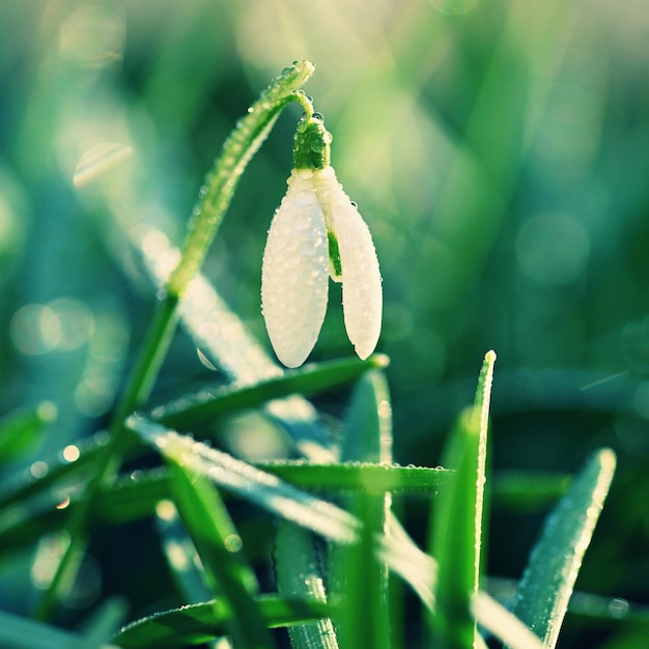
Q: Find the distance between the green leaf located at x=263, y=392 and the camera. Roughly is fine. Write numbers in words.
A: sixteen centimetres
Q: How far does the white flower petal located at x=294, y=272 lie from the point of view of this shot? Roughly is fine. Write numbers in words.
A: fourteen centimetres
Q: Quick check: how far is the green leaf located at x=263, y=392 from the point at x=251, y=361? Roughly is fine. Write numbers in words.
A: three centimetres
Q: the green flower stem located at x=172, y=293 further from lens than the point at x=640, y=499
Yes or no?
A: no
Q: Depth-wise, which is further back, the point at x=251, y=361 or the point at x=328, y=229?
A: the point at x=251, y=361
